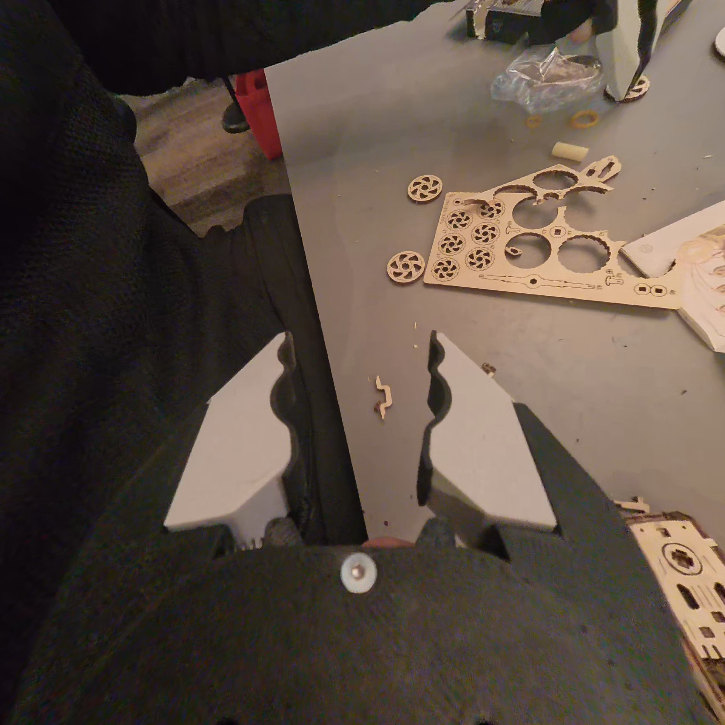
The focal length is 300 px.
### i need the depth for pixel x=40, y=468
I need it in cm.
12.9 cm

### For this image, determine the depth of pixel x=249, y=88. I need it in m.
1.215 m

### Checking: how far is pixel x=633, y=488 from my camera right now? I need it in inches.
6.9 in

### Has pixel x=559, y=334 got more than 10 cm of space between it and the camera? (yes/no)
yes

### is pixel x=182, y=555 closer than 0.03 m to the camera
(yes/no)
no

